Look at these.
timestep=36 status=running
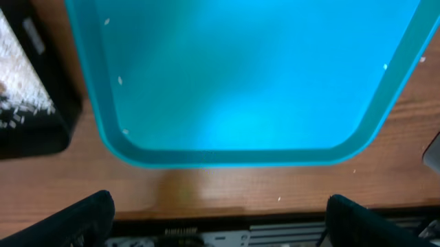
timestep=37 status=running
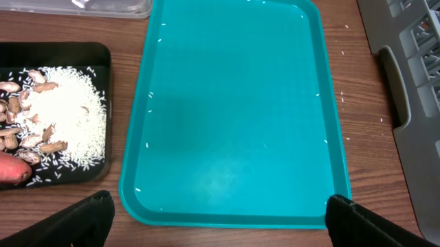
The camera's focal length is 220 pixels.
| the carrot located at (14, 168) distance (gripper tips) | 27.5 centimeters |
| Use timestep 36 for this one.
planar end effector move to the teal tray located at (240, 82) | Right 2.0 centimeters / up 1.2 centimeters |
